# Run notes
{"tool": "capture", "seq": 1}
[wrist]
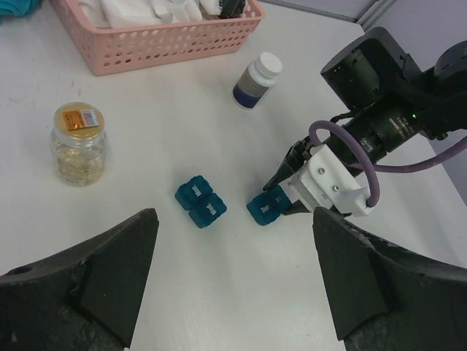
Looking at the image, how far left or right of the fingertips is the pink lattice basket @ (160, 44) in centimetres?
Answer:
left 10.2
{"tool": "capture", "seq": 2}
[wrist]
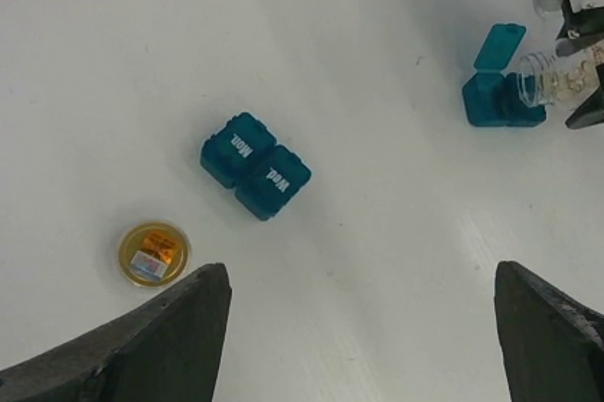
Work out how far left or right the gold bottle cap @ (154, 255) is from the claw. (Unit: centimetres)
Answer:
left 11.1
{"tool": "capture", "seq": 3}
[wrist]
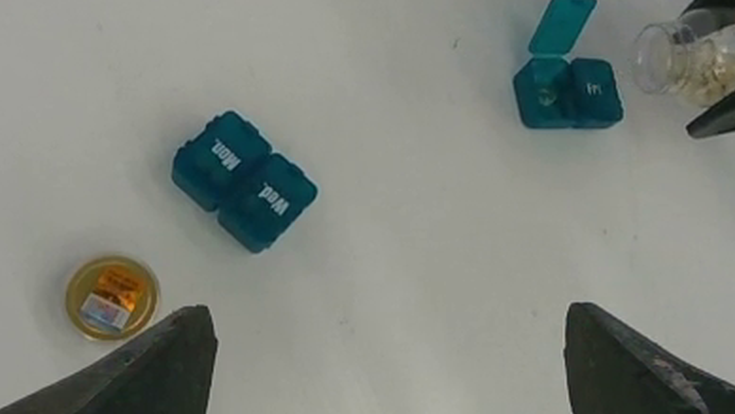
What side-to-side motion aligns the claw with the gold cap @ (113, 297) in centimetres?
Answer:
left 11.3
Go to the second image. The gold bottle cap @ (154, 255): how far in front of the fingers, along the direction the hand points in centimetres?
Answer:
8.9
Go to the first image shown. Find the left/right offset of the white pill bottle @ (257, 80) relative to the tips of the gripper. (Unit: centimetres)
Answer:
right 3.3
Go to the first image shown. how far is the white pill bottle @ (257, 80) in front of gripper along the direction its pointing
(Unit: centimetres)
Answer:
29.8
